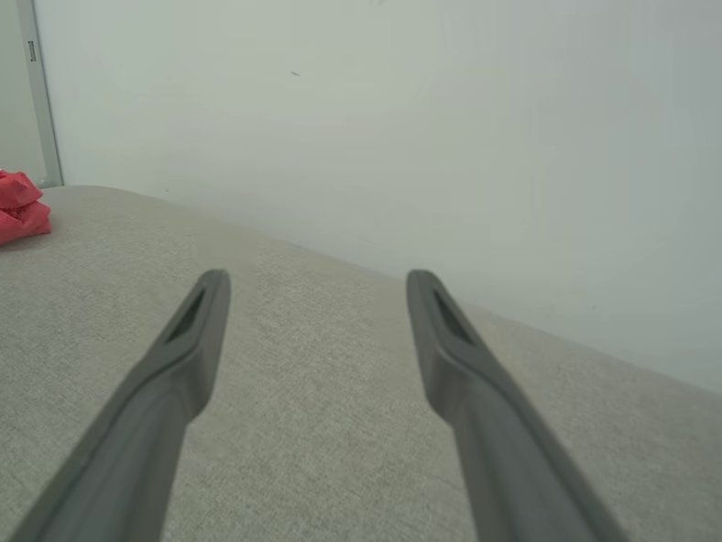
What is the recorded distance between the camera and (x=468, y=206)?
0.550 metres

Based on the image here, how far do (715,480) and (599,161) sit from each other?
0.312 metres

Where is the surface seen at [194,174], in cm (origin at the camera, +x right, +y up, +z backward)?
(-28.5, 16.6, -73.7)

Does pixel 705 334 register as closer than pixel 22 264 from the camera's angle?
No

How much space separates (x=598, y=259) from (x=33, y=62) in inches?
40.77

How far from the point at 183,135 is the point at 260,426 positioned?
617 mm

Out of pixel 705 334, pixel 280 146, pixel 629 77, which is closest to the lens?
pixel 629 77

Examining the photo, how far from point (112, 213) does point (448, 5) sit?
1.456 ft

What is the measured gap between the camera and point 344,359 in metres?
0.308

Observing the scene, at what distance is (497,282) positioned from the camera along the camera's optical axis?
22.30 inches

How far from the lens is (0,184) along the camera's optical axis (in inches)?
13.91

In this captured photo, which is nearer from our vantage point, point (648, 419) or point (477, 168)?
point (648, 419)

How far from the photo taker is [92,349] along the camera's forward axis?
0.906 ft

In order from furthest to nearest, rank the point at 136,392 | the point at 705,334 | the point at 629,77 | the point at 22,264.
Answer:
the point at 705,334 > the point at 629,77 > the point at 22,264 > the point at 136,392

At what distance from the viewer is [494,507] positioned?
0.066m

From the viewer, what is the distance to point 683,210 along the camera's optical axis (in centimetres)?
45.9

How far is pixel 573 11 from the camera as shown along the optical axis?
438 millimetres

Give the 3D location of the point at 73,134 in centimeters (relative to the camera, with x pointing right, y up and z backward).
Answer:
(-59.7, 28.5, -85.8)

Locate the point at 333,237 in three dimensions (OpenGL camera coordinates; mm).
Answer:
(-41, 49, -650)

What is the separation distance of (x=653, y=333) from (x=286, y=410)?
0.437 meters

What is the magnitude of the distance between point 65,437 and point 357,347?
18.7 cm

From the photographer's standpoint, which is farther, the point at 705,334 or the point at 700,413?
the point at 705,334

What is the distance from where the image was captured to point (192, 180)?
74.4 centimetres
